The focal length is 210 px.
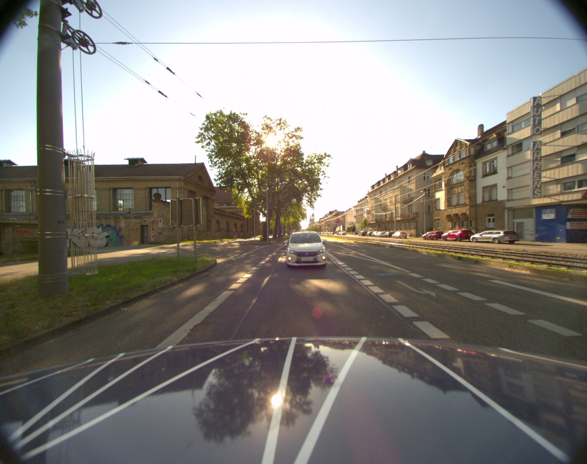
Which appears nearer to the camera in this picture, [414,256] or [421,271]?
[421,271]

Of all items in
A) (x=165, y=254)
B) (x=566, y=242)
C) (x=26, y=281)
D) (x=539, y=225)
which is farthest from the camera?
(x=539, y=225)

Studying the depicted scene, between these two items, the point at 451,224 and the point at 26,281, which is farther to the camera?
the point at 451,224

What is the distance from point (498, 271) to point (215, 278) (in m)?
10.1

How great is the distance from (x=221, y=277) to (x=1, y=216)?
35120 mm

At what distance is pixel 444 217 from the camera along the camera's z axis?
37328 mm

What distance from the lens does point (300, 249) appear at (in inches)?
332

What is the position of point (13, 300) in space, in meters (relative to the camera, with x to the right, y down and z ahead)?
(-6.43, 1.51, 4.72)

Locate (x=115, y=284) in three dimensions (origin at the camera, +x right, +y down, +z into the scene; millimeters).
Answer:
(-5096, 1435, 5854)

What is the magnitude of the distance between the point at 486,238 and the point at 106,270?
110ft

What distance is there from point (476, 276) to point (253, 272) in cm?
771

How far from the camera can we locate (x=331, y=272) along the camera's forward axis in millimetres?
7995

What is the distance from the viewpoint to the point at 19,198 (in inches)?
1023

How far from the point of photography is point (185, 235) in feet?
83.5

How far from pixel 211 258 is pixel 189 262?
6.38 ft

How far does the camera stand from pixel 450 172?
34349mm

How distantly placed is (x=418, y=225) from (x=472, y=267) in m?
43.9

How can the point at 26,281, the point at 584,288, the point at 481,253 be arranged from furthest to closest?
the point at 481,253
the point at 26,281
the point at 584,288

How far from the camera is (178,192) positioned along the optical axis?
25.0m

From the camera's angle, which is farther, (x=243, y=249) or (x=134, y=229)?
(x=134, y=229)

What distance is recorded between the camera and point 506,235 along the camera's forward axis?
22.0 meters

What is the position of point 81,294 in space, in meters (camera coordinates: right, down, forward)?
(-5.21, 1.47, 5.05)

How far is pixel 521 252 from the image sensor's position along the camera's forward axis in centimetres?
1361
